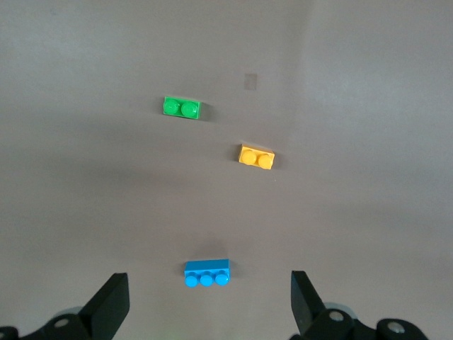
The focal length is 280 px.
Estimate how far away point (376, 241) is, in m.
0.603
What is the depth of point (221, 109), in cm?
53.2
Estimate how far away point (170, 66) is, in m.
0.512
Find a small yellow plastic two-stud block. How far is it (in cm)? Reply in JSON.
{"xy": [250, 156], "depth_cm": 50.9}
